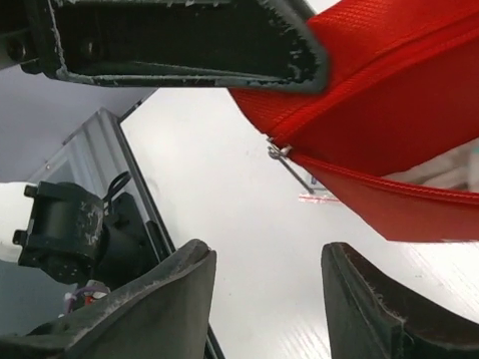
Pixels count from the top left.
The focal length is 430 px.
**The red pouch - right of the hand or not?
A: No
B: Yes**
B

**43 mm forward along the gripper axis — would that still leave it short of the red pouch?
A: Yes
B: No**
B

